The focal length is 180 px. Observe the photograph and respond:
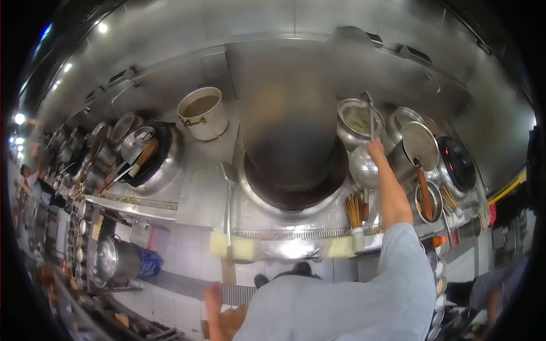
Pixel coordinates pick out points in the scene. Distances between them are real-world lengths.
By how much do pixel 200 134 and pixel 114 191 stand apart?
1.029m

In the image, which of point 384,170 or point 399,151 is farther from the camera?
point 399,151

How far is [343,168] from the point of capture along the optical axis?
68.8 centimetres

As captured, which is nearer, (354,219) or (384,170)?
(384,170)

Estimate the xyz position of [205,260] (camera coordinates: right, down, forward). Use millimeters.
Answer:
(-684, 879, 1455)

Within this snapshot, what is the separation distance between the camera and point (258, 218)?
0.854 m

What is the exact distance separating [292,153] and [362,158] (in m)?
0.415

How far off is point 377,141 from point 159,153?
1.202m

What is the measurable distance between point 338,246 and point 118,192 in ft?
5.348

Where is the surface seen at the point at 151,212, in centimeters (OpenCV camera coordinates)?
(-74.7, 25.2, 83.5)

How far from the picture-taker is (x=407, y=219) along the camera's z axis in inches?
13.85

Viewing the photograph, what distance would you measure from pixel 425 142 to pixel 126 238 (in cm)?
297.1

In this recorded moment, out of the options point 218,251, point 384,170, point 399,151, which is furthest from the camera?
point 399,151

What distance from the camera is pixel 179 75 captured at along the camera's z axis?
0.967 meters

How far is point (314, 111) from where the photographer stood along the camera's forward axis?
1.012m

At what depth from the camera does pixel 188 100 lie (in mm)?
952

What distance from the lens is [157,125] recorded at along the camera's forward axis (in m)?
1.015

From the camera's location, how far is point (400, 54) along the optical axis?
32.46 inches

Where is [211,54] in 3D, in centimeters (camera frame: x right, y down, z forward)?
(-41.2, -75.0, 88.6)

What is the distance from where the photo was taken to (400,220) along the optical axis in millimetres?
361

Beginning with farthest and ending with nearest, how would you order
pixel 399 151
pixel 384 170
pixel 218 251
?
pixel 399 151, pixel 218 251, pixel 384 170

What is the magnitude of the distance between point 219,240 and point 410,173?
123.1 cm
